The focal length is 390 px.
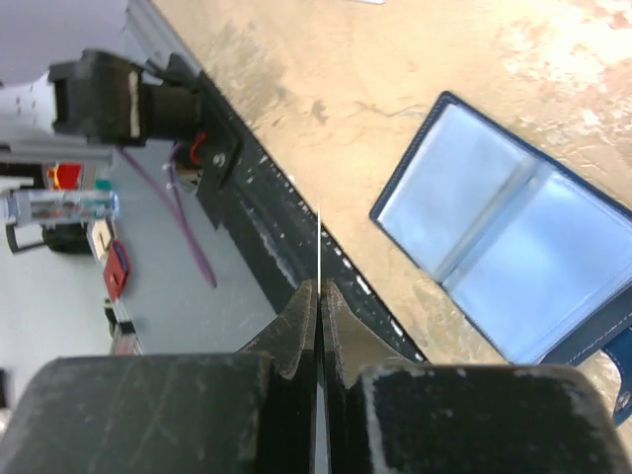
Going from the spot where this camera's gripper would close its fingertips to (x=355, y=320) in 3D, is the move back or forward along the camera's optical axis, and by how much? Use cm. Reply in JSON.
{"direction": "back", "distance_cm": 4.9}

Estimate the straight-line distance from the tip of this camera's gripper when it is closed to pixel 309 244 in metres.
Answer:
0.202

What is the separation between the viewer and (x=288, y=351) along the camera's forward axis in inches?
3.16

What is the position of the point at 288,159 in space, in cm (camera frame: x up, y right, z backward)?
(7.8, -3.3, -36.3)

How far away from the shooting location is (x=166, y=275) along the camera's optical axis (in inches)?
23.30

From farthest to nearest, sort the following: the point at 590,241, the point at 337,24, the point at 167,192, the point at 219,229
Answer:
the point at 167,192 → the point at 219,229 → the point at 337,24 → the point at 590,241

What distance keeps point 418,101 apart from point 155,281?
522mm

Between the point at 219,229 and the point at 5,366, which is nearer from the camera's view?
the point at 219,229

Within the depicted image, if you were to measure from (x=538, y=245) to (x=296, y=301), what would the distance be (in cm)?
15.0

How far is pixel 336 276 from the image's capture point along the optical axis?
1.082 feet

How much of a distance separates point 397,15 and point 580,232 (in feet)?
0.604

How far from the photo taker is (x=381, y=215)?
28.3 centimetres

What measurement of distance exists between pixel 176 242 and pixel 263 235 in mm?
217

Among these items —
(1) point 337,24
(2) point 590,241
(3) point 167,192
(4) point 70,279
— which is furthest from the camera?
(4) point 70,279

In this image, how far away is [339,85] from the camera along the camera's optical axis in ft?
1.010

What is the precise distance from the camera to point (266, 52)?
371 mm

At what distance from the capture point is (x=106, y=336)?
250.6 centimetres

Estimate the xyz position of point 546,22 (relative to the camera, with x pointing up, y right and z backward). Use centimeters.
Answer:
(11.5, 11.6, -20.0)

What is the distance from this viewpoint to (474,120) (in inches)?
8.80

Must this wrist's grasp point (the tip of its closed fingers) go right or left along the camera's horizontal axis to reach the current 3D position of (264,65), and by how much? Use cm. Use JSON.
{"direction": "left", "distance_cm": 5.7}

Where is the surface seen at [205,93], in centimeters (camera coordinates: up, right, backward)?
(17.3, -13.6, -44.6)

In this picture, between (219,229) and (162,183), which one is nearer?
(219,229)

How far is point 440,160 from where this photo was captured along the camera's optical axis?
24.2 centimetres

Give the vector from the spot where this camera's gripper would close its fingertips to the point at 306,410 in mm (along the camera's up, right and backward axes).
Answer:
(-6, -1, 94)

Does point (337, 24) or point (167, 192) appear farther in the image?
point (167, 192)

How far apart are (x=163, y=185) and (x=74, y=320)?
2395 millimetres

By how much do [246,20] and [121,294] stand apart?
0.587m
